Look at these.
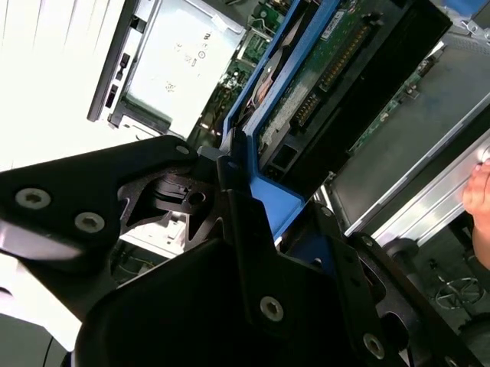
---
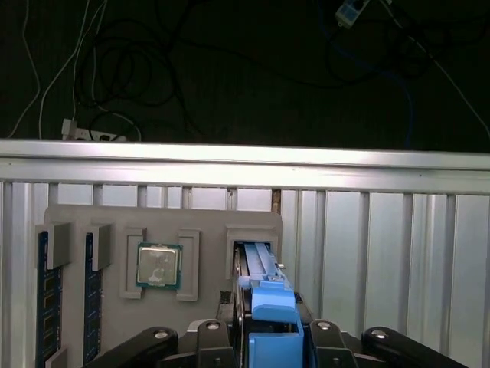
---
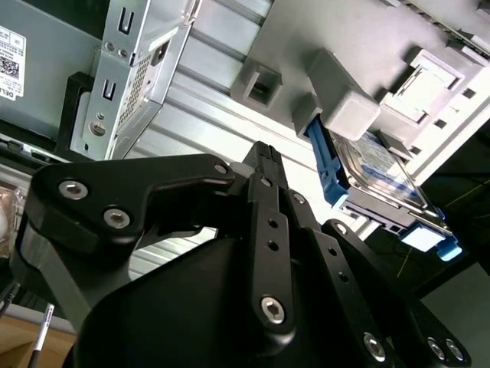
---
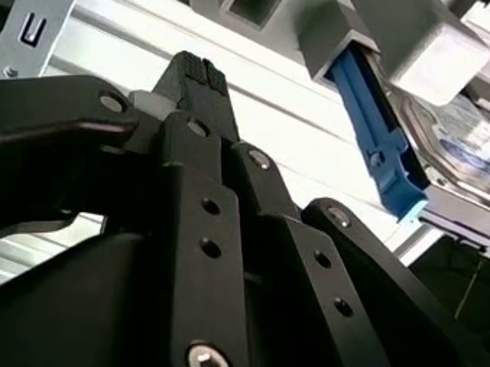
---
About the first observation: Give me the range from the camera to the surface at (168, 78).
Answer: 30.1 cm.
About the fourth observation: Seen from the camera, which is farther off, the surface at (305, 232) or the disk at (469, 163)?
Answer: The disk at (469, 163) is the more distant one.
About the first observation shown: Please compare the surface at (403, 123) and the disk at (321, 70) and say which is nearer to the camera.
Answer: The disk at (321, 70), it seems.
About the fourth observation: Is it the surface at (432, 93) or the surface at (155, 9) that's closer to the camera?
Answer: The surface at (432, 93) is the nearer one.
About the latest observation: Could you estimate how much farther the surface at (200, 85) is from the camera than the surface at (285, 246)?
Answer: 4.7 cm, approximately.
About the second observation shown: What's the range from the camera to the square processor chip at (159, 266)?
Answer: Depth: 24.8 cm.
